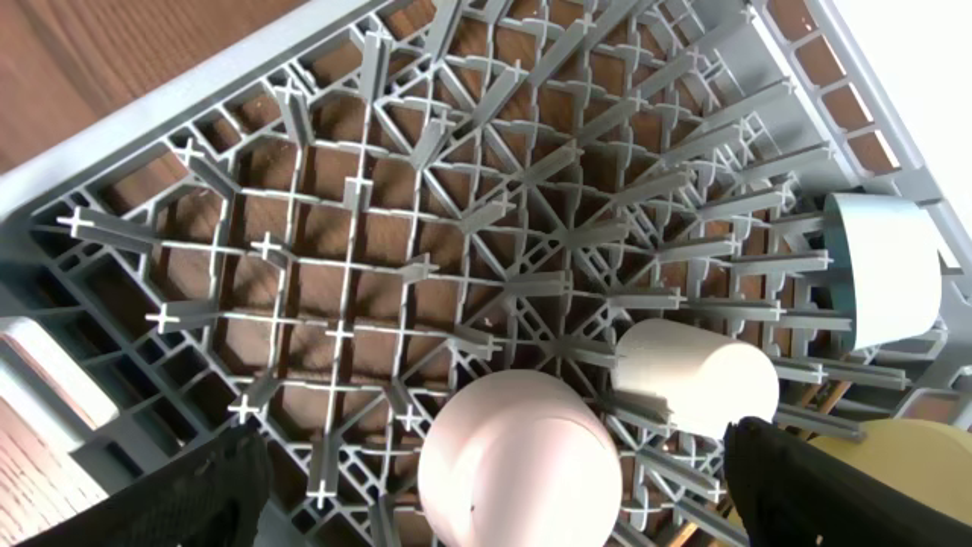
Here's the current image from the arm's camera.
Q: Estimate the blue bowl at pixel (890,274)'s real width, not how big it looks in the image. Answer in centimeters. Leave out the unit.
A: 7.8
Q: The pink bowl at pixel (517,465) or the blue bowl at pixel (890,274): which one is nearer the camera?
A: pink bowl
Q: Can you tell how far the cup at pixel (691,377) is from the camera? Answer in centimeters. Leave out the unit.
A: 28.6
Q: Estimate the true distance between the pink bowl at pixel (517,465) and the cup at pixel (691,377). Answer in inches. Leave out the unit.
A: 4.5
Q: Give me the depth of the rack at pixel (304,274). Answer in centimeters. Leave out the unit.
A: 31.5
